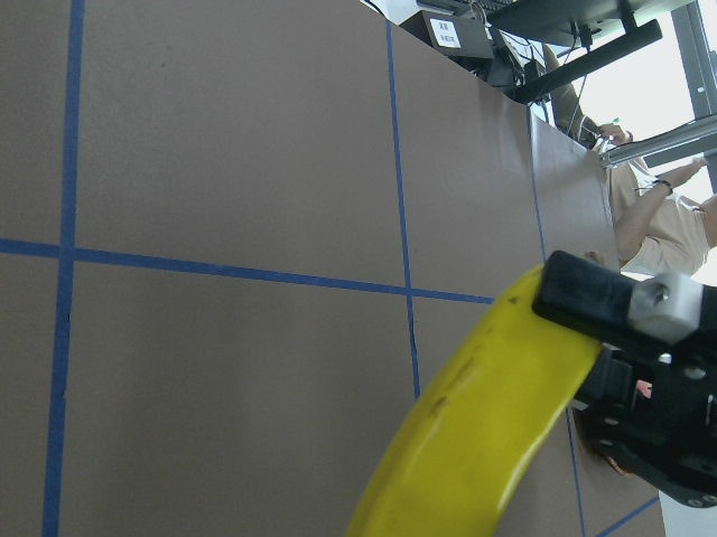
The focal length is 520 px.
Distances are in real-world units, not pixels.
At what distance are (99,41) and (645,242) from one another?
1837mm

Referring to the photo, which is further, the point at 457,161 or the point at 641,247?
the point at 641,247

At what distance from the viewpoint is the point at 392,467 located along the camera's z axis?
0.558 ft

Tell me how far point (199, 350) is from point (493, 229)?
1.802ft

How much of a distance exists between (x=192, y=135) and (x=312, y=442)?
31.2cm

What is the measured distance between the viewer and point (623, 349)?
191 mm

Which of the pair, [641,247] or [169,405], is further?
[641,247]

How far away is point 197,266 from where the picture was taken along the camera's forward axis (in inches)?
17.94

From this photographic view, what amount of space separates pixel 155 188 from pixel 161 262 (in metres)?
0.064

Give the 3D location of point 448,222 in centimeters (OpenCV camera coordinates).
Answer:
(13.0, -7.0, 75.2)

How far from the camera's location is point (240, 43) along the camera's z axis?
0.539 metres

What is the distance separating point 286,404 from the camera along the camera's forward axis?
0.494 metres

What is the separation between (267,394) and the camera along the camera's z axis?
0.481 m

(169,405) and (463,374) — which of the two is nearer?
(463,374)

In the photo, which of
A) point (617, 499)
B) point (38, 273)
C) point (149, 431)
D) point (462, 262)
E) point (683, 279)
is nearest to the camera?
point (683, 279)

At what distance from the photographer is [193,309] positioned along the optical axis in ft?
1.461

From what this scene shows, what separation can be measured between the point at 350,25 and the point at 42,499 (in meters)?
0.612

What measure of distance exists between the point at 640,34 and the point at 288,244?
33.68 inches

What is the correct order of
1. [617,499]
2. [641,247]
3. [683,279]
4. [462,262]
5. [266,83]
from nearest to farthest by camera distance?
[683,279] < [266,83] < [462,262] < [617,499] < [641,247]

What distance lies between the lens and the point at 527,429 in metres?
0.176

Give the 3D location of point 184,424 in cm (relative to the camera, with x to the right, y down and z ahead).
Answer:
(-14.1, 12.5, 42.1)

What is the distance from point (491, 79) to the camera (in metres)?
1.082

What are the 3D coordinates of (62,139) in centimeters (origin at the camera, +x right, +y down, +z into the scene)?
(-22.6, -10.0, 39.6)
